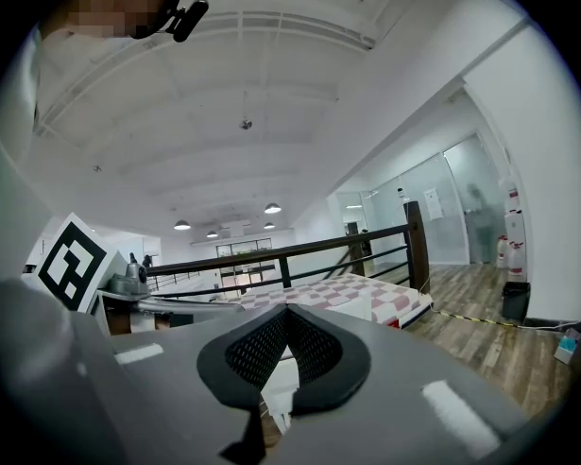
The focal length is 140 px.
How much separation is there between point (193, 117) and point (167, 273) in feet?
9.26

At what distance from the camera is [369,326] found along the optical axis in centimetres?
6.4

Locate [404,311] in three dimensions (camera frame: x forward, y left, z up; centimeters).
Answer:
(41.9, -43.7, -30.2)

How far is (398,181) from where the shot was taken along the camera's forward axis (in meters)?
3.19

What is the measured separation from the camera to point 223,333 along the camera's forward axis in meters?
0.06

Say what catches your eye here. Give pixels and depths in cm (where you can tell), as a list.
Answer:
- checked table [350, 291]: 67.8 cm
- white chair [277, 382]

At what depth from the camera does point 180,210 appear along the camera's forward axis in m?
4.55

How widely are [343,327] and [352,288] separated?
29.56 inches

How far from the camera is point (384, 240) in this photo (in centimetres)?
366.1

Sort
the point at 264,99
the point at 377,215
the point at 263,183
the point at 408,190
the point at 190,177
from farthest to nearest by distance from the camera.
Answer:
the point at 263,183 > the point at 377,215 > the point at 190,177 > the point at 408,190 > the point at 264,99

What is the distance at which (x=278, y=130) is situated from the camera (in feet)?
9.27

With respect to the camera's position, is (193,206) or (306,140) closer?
(306,140)

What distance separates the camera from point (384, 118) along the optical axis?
4.484 feet

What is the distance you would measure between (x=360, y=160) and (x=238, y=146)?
2753mm

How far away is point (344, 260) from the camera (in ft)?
9.04

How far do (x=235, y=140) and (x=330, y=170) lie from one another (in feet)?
7.47

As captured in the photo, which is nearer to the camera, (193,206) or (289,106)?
(289,106)

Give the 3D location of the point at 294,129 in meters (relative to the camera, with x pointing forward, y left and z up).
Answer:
(2.851, -0.093, 2.380)
